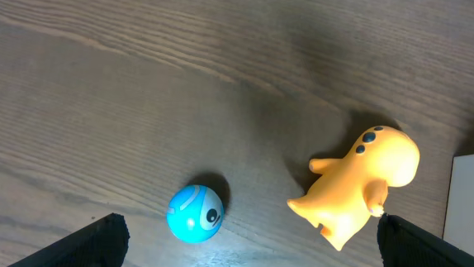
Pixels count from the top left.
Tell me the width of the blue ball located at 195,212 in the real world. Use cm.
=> 5.6cm, roughly.
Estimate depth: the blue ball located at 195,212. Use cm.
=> Depth: 26.1cm.
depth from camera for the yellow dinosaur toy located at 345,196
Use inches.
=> Looks like 10.1in.
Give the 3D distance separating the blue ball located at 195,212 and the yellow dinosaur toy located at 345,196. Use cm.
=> approx 14.6cm
